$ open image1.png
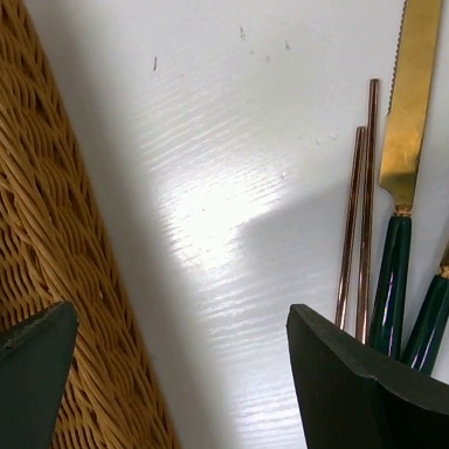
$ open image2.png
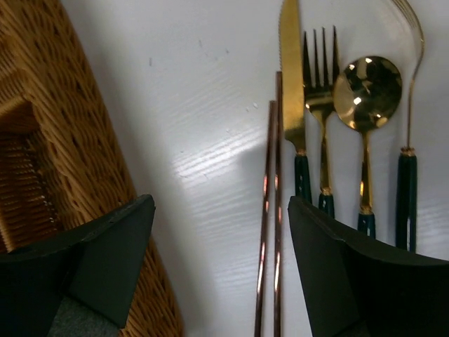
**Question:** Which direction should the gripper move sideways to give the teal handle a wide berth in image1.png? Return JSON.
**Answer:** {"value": "left"}

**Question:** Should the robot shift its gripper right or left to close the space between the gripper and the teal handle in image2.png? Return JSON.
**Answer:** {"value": "right"}

